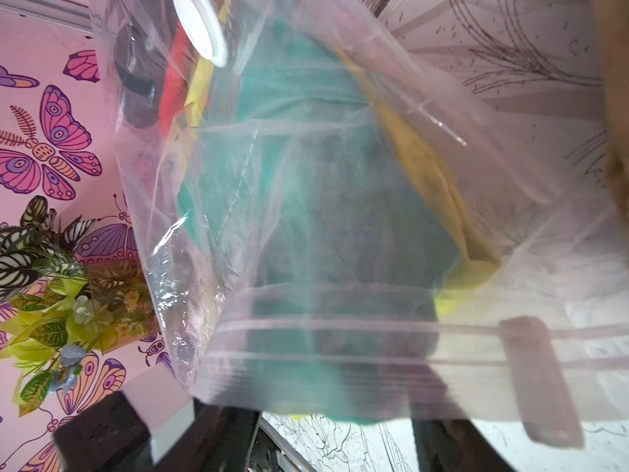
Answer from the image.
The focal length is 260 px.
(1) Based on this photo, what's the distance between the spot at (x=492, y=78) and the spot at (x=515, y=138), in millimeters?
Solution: About 32 millimeters.
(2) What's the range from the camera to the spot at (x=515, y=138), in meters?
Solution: About 0.126 meters.
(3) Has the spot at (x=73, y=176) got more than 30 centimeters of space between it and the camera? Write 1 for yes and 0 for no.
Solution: 1
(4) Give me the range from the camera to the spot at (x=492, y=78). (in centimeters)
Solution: About 13.0 centimeters.
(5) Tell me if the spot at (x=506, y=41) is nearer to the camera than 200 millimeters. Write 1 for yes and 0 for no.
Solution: 1
